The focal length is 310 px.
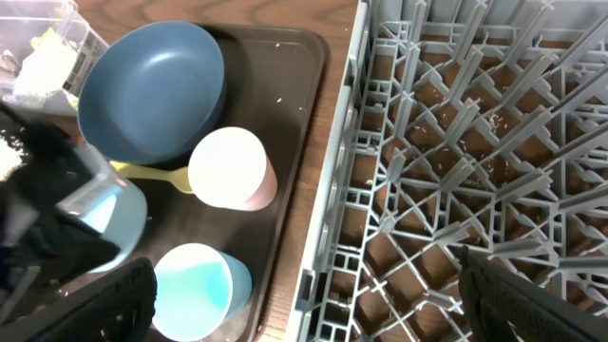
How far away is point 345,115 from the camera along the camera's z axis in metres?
0.268

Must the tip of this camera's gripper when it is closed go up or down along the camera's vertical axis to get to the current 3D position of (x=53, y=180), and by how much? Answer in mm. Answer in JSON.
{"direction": "up", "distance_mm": 27}

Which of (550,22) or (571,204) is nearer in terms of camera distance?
(571,204)

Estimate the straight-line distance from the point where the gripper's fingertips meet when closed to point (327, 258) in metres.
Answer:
0.190

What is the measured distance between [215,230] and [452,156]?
274 mm

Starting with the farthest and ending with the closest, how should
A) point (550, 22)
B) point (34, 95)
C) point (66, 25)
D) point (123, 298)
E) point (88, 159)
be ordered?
point (34, 95)
point (66, 25)
point (550, 22)
point (88, 159)
point (123, 298)

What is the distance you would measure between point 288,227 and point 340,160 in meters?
0.105

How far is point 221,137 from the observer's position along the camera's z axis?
0.962 feet

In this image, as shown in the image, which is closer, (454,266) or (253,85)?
(454,266)

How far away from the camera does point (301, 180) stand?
354 mm

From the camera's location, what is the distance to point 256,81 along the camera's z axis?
0.410 meters

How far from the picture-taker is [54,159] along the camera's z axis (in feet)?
0.708

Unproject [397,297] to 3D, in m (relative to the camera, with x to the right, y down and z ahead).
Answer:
(0.094, 0.124, 0.297)

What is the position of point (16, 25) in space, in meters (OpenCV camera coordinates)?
(-0.432, -0.219, 0.466)

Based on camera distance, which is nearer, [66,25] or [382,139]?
[382,139]

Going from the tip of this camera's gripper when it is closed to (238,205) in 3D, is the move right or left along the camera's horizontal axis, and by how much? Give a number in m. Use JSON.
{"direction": "left", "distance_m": 0.056}

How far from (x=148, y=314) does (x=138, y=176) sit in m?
0.347

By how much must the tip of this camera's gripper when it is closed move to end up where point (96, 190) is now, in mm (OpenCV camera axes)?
(-149, -20, 128)

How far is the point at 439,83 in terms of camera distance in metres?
0.347

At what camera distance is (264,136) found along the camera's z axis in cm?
38.1

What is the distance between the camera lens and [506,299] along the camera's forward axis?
70mm

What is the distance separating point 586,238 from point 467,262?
0.286 meters

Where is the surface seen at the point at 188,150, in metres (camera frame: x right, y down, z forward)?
(-0.138, -0.023, 0.377)

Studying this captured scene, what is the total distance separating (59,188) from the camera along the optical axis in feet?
0.693

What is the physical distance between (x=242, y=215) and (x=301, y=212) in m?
0.069

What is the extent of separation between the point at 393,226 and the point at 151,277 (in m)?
0.255

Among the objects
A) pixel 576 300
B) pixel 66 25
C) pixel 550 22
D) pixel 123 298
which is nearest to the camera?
pixel 123 298
